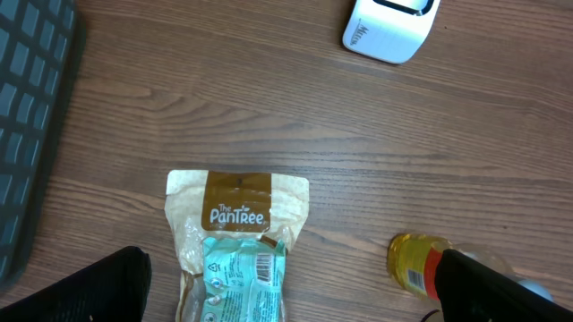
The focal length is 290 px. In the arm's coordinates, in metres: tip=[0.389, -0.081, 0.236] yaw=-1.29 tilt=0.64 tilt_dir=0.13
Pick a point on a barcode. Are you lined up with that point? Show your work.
Barcode: pixel (265, 258)
Spot straight below the gripper: (263, 229)
Error right in the image ≈ 0.002 m
Error up in the image ≈ -0.026 m
Image right, in the arm's axes = (cos(yaw), sin(yaw)) = (cos(-1.29), sin(-1.29)) = (0.277, -0.961)
Image up, in the arm's axes = (-sin(yaw), cos(yaw)) = (0.961, 0.277)
Move = error right × image right + error up × image up = 0.002 × (0.277, -0.961) + (-0.026) × (0.961, 0.277) = (-0.024, -0.009) m
Target = tip + move = (0.389, -0.081) + (-0.024, -0.009) = (0.365, -0.090) m
Length of the move = √((-0.024)² + (-0.009)²) = 0.026 m
Lined up (within 0.02 m)? 0.026 ≥ 0.02, so no
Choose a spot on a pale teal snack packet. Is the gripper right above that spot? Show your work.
Pale teal snack packet: pixel (243, 274)
Spot straight below the gripper: (263, 229)
Error right in the image ≈ -0.018 m
Error up in the image ≈ -0.040 m
Image right, in the arm's axes = (cos(yaw), sin(yaw)) = (cos(-1.29), sin(-1.29)) = (0.277, -0.961)
Image up, in the arm's axes = (-sin(yaw), cos(yaw)) = (0.961, 0.277)
Move = error right × image right + error up × image up = -0.018 × (0.277, -0.961) + (-0.040) × (0.961, 0.277) = (-0.043, 0.006) m
Target = tip + move = (0.389, -0.081) + (-0.043, 0.006) = (0.346, -0.075) m
Length of the move = √((-0.043)² + 0.006²) = 0.043 m
Lined up (within 0.02 m)? 0.043 ≥ 0.02, so no
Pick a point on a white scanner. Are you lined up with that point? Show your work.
White scanner: pixel (389, 26)
Spot straight below the gripper: (263, 229)
Error right in the image ≈ 0.133 m
Error up in the image ≈ 0.224 m
Image right, in the arm's axes = (cos(yaw), sin(yaw)) = (cos(-1.29), sin(-1.29)) = (0.277, -0.961)
Image up, in the arm's axes = (-sin(yaw), cos(yaw)) = (0.961, 0.277)
Move = error right × image right + error up × image up = 0.133 × (0.277, -0.961) + 0.224 × (0.961, 0.277) = (0.252, -0.066) m
Target = tip + move = (0.389, -0.081) + (0.252, -0.066) = (0.641, -0.147) m
Length of the move = √(0.252² + (-0.066)²) = 0.260 m
Lined up (within 0.02 m)? 0.260 ≥ 0.02, so no
